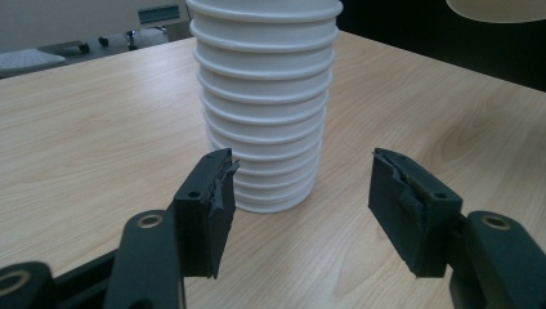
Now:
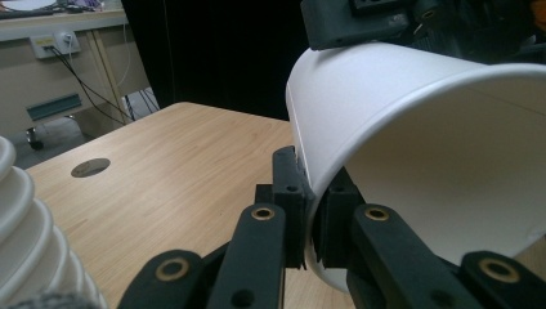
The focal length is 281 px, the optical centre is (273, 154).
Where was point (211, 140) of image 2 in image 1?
hidden
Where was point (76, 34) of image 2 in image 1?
out of view
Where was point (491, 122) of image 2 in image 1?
out of view
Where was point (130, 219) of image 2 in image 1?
hidden
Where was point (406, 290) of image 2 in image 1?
on the gripper
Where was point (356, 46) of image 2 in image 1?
out of view
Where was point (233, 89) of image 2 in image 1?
hidden
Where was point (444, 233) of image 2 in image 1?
out of view
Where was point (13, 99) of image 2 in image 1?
[130, 0]
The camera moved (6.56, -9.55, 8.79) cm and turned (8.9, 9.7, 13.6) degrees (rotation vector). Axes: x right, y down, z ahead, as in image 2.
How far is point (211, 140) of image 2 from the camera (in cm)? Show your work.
Same point in image 1: hidden, so can't triangulate
Depth by eye ~ 44.5 cm
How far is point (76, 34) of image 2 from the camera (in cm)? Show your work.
Same point in image 1: out of view, so can't triangulate
Depth by eye ~ 127.4 cm
